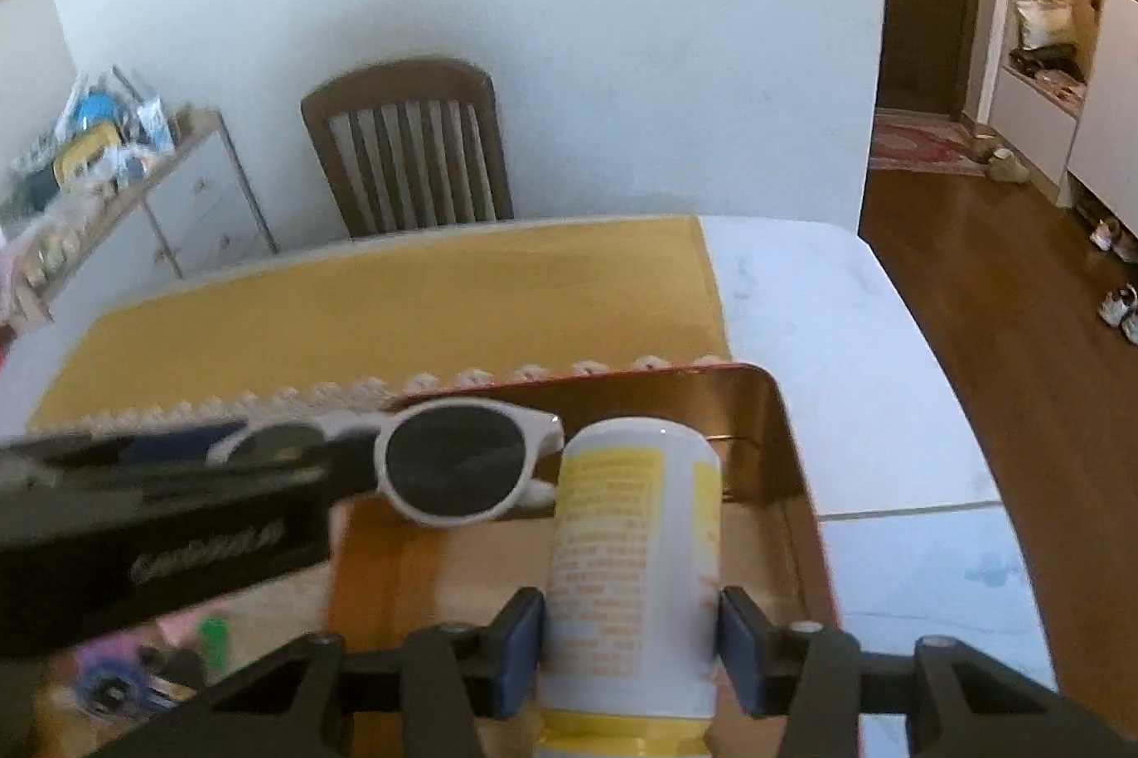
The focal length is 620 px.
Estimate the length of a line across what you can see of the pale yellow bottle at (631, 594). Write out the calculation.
Real size ≈ 3.6 cm
Endpoints: (548, 591), (716, 599)
Size in the image = √((716 − 548)² + (599 − 591)²) = 168 px
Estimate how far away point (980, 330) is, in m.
1.46
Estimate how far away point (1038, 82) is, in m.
1.75
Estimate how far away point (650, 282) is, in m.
0.40
